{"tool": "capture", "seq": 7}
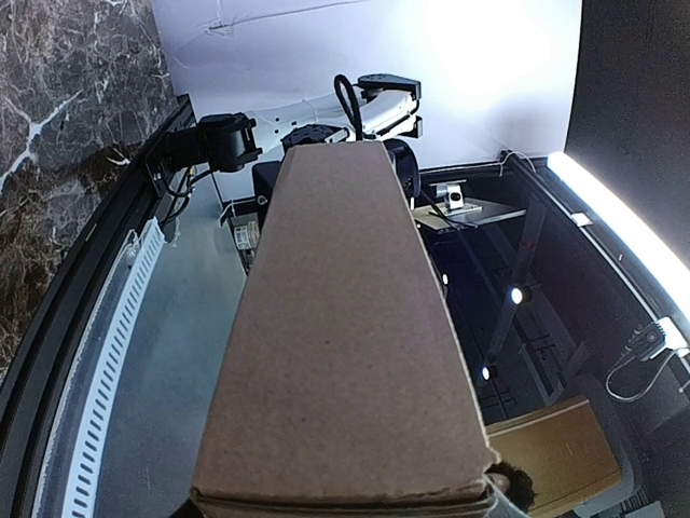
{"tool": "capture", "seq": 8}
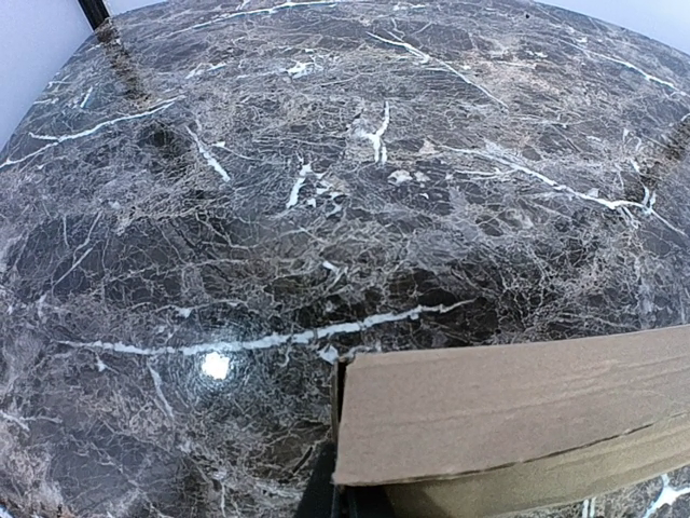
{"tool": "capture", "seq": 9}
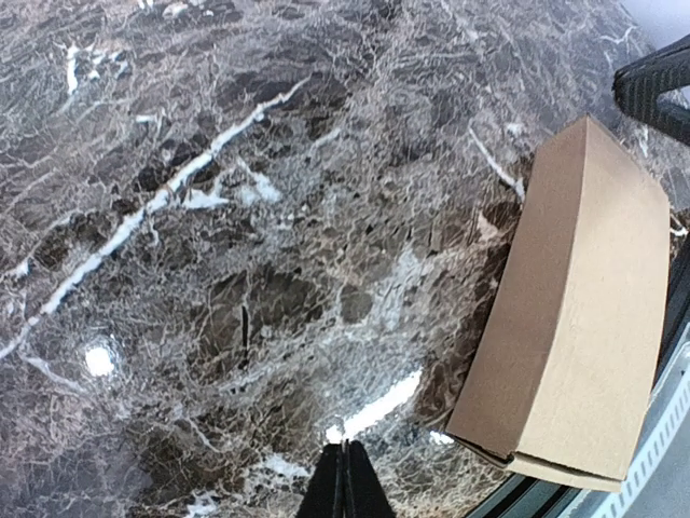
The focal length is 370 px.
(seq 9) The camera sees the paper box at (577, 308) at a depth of 0.126 m.
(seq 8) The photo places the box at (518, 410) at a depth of 0.083 m.
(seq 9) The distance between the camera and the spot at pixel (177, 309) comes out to 0.145 m.
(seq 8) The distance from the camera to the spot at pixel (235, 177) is 0.260 m.
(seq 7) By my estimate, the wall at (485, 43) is 0.675 m from the camera.
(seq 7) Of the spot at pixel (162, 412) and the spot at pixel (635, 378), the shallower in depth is the spot at pixel (162, 412).
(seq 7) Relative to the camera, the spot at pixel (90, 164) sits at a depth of 0.329 m.
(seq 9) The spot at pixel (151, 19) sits 0.169 m from the camera.
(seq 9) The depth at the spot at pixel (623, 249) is 0.141 m.
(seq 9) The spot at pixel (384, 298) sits 0.167 m from the camera.
